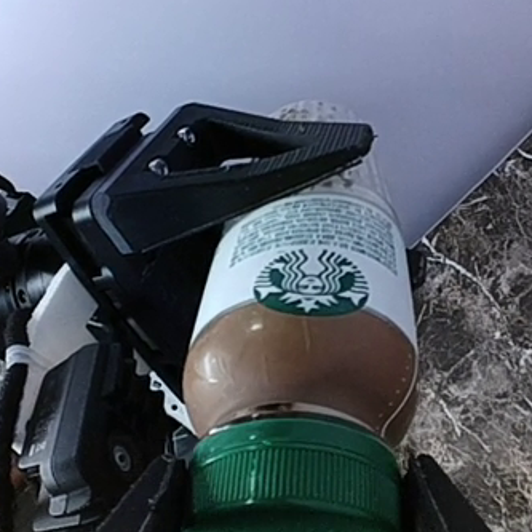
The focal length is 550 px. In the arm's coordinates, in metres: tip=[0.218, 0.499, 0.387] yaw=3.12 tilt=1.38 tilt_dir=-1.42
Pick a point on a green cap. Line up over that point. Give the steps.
Green cap: at (296, 497)
Spot straight below the gripper: (295, 481)
Offset right in the image ≈ 0.012 m
Offset up in the image ≈ -0.010 m
Image right, in the arm's axes = (cos(yaw), sin(yaw)) = (cos(3.12), sin(3.12)) = (-1.000, 0.022)
Image up, in the arm's axes = (-sin(yaw), cos(yaw)) = (-0.022, -1.000)
Move = offset right × image right + offset up × image up = 0.012 × (-1.000, 0.022) + (-0.010) × (-0.022, -1.000) = (-0.012, 0.010) m
Goal = tip + move = (0.218, 0.499) + (-0.012, 0.010) = (0.206, 0.509) m
Distance to move = √((-0.012)² + 0.010²) = 0.016 m
Lined up to begin with (within 0.02 m)? 0.016 < 0.02, so yes
